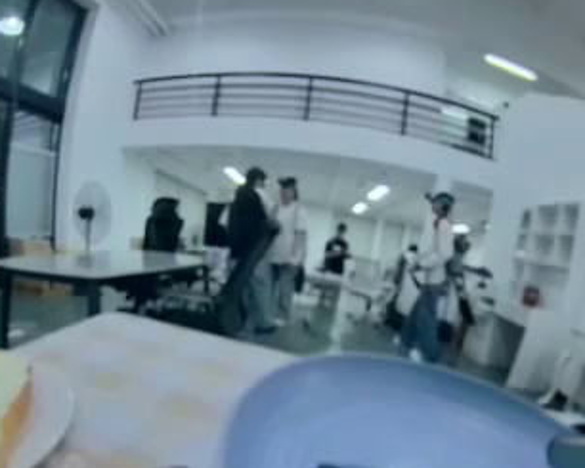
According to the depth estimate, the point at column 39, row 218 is 3.35 m from the camera.
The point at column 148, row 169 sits 5.49 m from the camera.
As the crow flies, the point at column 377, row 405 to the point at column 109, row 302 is 3.68 m.
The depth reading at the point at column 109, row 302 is 2.98 m.
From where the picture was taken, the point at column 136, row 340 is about 0.27 m away.
